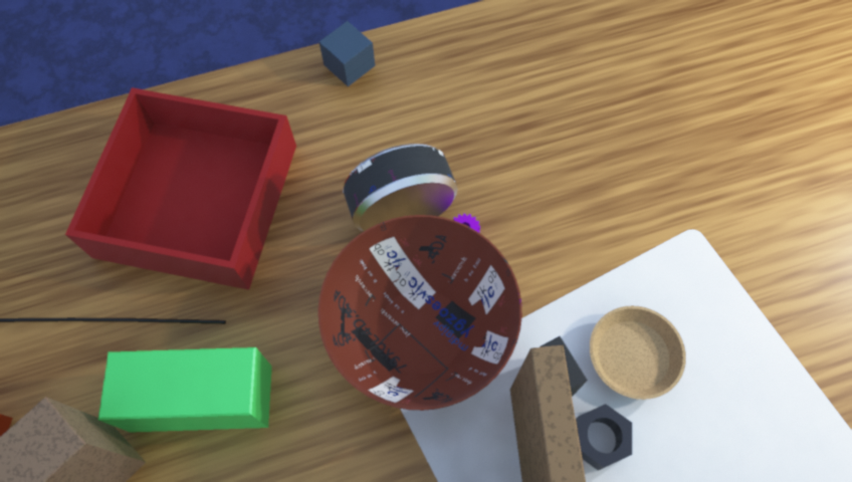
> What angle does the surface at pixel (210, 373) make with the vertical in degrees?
90
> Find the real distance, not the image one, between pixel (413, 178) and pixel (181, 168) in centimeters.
22.3
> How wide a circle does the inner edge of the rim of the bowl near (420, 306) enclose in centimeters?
13.9
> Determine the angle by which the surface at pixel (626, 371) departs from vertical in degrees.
90
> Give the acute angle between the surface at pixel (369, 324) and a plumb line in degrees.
45
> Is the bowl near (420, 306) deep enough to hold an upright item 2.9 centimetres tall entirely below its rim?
Yes.
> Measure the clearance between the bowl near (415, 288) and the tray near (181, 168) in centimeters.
7.2
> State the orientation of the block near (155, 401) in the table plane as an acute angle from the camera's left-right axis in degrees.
2
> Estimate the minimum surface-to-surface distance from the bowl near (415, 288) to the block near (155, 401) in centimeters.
4.6
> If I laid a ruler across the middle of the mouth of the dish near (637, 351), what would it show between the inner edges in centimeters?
6.7
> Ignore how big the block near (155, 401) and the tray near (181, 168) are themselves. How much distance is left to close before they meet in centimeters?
6.3
